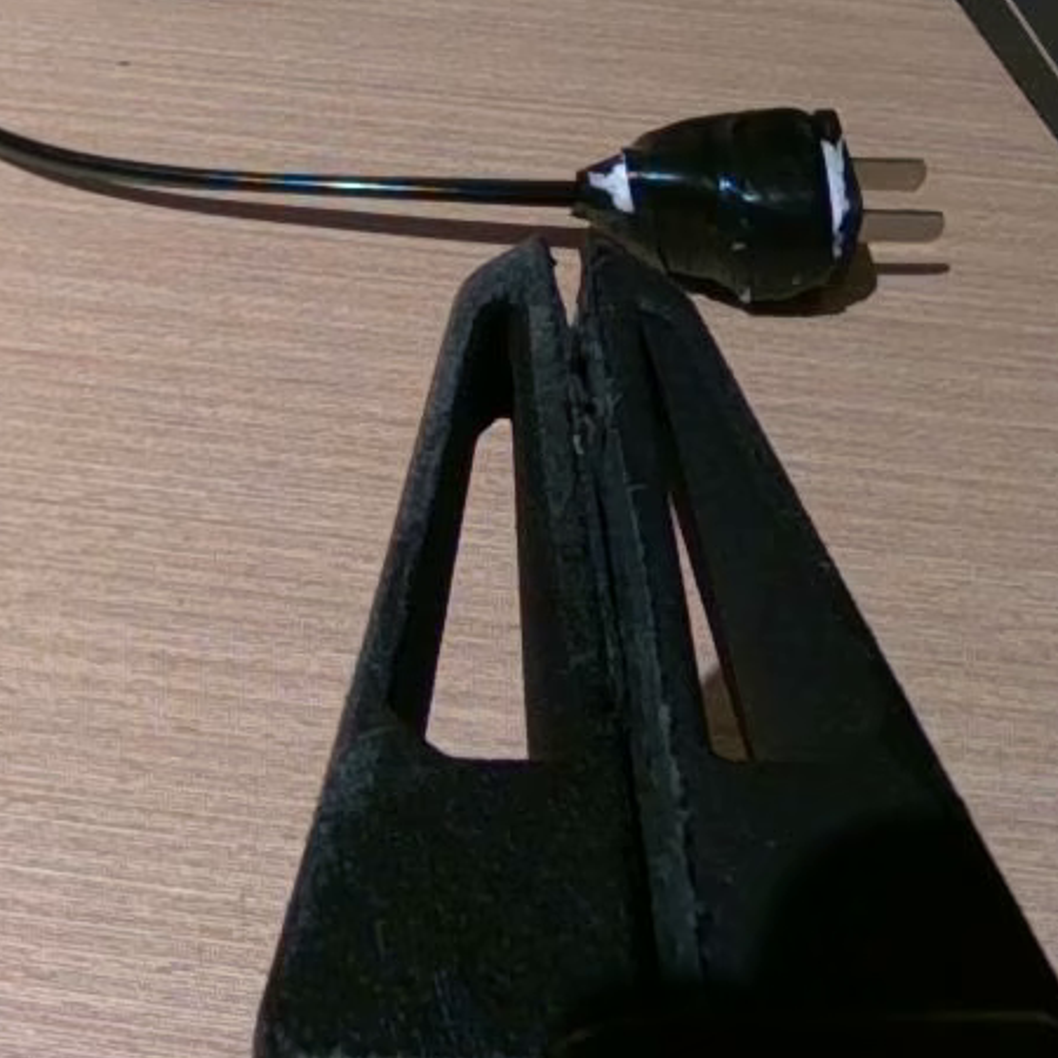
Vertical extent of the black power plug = 2.3 cm
